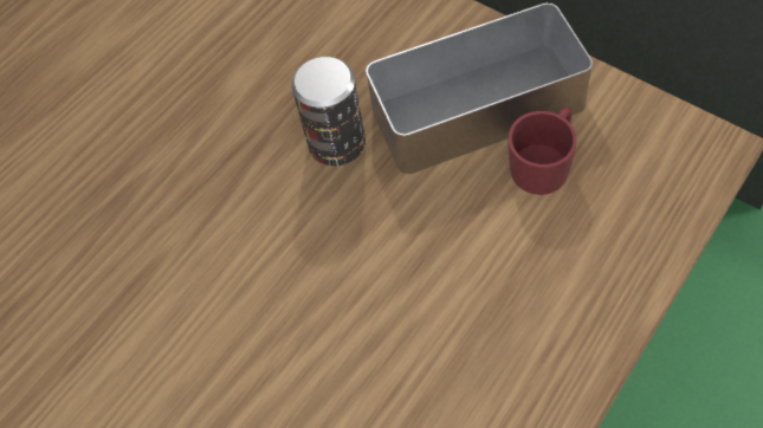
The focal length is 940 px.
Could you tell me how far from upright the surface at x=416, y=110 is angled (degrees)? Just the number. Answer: 90
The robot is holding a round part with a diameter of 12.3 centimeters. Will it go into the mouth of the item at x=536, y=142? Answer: no
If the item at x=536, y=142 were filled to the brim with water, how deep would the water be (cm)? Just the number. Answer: 5.6
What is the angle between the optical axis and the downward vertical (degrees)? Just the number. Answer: 30
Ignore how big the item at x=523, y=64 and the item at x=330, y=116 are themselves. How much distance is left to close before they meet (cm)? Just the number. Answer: 1.9
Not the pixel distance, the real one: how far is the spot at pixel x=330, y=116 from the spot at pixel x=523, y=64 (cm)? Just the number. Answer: 27.1
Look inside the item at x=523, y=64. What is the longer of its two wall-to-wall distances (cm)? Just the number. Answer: 23.0
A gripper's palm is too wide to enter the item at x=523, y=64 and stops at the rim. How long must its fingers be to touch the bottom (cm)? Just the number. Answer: 7.6
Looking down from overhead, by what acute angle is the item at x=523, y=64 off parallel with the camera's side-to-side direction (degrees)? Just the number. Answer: 20
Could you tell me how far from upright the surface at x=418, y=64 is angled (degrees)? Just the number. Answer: 0
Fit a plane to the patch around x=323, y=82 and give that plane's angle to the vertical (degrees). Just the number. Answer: 90
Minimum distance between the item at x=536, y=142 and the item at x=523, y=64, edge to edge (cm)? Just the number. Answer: 1.4
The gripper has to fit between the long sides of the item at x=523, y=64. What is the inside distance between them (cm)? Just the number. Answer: 10.4
